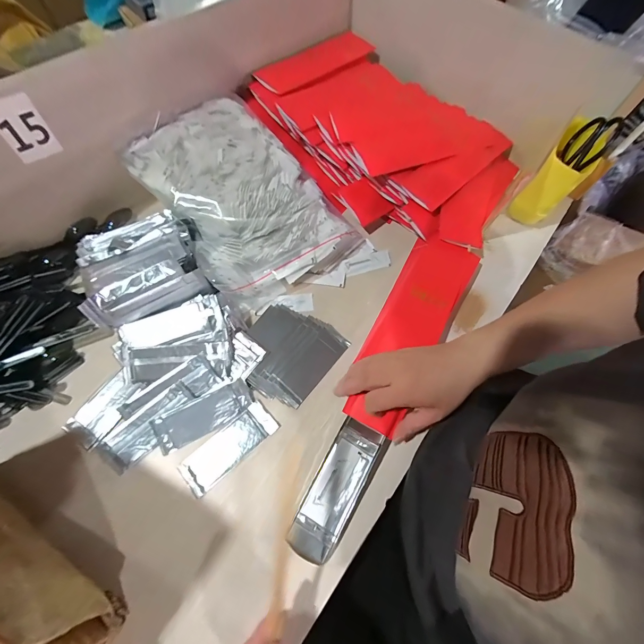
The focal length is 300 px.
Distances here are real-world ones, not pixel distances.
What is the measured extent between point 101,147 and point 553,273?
1.18m

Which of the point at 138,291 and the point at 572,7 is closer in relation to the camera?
the point at 138,291

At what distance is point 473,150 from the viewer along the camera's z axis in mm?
567

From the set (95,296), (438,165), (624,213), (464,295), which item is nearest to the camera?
(95,296)

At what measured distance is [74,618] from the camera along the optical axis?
9.72 inches

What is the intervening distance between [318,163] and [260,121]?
0.12m

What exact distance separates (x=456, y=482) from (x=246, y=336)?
12.26 inches

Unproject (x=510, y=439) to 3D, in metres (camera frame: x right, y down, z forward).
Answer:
(0.149, 0.093, 0.239)

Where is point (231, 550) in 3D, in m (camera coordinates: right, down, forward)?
(-0.102, 0.257, 0.341)

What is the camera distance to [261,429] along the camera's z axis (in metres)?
0.40

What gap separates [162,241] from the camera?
1.330 feet

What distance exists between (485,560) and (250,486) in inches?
10.09

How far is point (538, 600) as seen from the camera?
18.2 centimetres

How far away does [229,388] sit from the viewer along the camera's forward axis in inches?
15.88

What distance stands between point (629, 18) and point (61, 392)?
1.21 meters

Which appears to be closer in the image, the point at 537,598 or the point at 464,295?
the point at 537,598

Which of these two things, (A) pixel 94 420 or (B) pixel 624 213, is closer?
(A) pixel 94 420

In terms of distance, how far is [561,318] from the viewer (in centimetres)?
31.3

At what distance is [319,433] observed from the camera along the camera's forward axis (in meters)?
0.39

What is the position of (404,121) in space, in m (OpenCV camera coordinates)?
(0.151, -0.366, 0.554)

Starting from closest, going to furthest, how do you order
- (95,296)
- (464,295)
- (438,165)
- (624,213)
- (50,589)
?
(50,589), (95,296), (464,295), (438,165), (624,213)

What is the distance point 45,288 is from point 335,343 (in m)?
0.40

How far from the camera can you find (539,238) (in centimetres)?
54.0
